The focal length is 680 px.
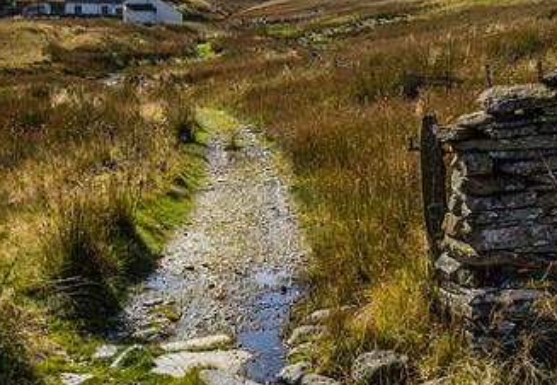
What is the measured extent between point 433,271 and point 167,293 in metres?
2.51

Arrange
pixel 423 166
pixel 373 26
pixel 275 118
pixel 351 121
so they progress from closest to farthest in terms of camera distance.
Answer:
pixel 423 166 → pixel 351 121 → pixel 275 118 → pixel 373 26

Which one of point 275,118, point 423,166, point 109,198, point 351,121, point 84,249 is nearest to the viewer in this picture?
point 423,166

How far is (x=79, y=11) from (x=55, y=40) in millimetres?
16750

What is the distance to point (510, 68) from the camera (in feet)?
36.9

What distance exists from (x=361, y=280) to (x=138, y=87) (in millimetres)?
13982

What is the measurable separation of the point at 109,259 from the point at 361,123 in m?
4.96

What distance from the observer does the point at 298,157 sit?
1034cm

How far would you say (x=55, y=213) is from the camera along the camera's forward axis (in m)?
6.39

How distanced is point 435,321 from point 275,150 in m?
8.00

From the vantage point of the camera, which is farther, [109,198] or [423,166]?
[109,198]

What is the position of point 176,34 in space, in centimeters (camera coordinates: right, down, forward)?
(-510, -784, 3367)

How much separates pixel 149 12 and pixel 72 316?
3304 cm

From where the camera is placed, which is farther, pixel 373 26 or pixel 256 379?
pixel 373 26

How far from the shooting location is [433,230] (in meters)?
4.83

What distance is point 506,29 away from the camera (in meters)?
14.5

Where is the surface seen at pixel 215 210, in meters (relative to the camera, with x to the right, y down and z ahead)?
(-0.82, 0.23, 8.79)

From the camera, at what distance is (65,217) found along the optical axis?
6.08m

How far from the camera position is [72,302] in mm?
5411

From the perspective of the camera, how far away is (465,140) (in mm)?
4086

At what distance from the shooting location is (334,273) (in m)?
5.86

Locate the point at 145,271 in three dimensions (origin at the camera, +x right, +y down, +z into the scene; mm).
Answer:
(-1286, 764, 6574)

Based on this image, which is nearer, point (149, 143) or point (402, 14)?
point (149, 143)
